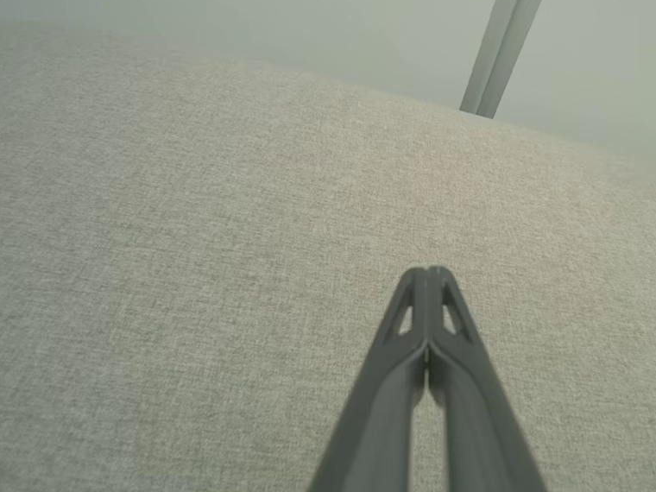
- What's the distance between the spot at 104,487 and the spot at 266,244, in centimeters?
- Approx. 11.2 cm
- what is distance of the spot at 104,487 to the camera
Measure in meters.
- Approx. 0.137 m
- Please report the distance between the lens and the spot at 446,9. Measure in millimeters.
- Approx. 603 mm
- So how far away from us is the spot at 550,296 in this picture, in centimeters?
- Approx. 20.8 cm
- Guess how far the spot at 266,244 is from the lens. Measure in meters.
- Approx. 0.212 m
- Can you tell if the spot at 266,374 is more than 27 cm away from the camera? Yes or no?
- No
